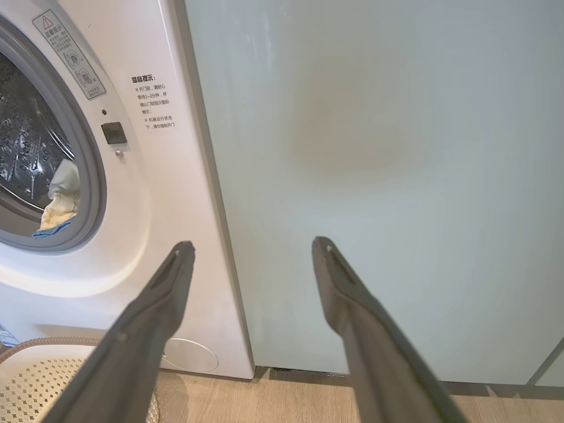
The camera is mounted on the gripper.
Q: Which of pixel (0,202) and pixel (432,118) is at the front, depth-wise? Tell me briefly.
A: Closer: pixel (432,118)
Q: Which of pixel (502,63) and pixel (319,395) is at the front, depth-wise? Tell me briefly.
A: Closer: pixel (502,63)
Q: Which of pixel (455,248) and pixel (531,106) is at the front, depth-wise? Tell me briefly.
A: Closer: pixel (531,106)
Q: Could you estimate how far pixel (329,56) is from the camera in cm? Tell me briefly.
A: Maybe 22.2 centimeters.
